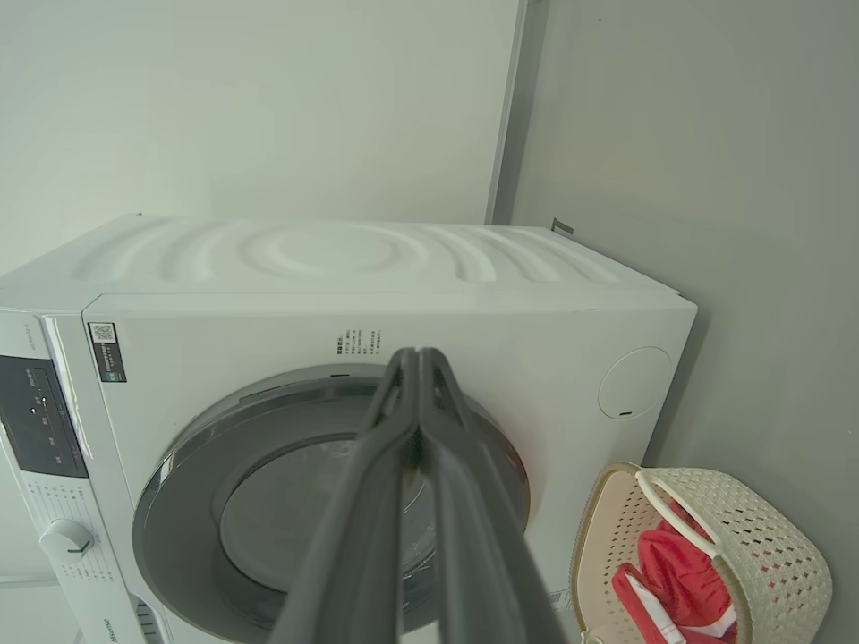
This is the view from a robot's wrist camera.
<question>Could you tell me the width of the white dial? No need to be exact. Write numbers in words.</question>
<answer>five centimetres</answer>
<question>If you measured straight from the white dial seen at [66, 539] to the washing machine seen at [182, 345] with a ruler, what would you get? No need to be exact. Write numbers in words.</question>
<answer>twenty-six centimetres</answer>
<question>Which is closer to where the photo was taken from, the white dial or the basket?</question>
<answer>the basket</answer>
